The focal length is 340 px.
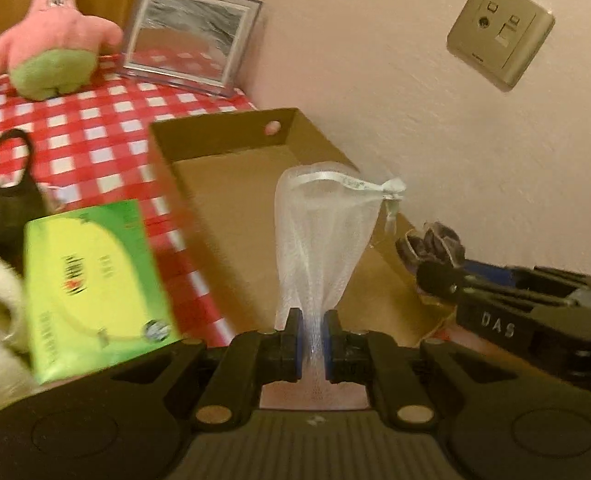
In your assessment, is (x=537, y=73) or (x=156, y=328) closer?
(x=156, y=328)

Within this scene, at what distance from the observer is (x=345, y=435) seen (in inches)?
2.19

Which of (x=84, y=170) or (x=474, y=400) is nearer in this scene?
(x=474, y=400)

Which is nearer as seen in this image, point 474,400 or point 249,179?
point 474,400

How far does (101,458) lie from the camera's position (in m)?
0.044

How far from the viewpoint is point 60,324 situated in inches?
6.44

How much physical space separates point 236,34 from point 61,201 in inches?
14.14

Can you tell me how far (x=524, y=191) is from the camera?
0.844 feet

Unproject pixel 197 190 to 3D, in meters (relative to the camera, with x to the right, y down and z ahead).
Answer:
(-0.111, -0.056, 0.377)

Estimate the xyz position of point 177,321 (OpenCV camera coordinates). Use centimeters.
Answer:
(-10.1, 6.9, 27.6)

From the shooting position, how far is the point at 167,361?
84 millimetres

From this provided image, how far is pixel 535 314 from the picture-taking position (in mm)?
119

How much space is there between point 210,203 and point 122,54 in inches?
13.69

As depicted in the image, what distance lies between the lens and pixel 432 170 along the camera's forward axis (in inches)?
13.14

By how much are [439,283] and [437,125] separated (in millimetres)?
187

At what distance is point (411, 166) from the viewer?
0.353 meters

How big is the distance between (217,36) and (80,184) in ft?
1.033

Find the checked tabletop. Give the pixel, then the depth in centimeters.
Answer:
(88, 125), 39.5 centimeters

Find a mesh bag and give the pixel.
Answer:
(324, 236)
